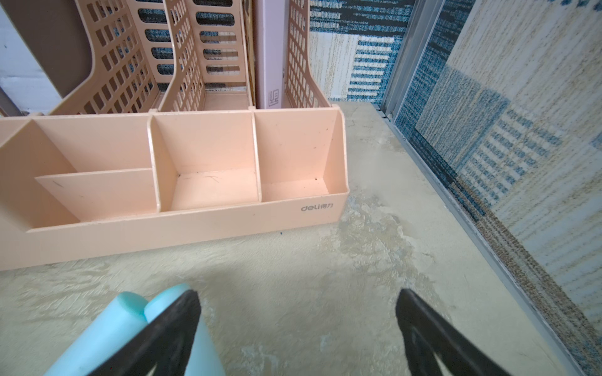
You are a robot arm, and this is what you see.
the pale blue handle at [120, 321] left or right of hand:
Left.
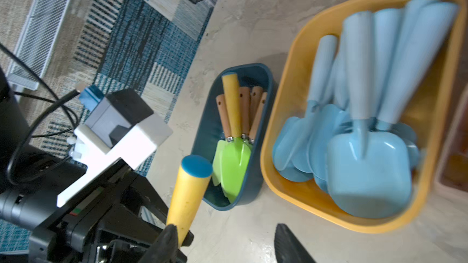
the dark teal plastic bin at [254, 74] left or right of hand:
Right.
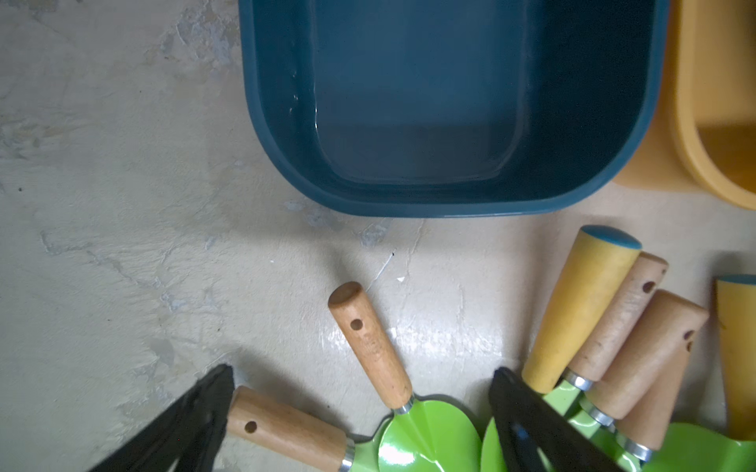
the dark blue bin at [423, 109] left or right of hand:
Right.
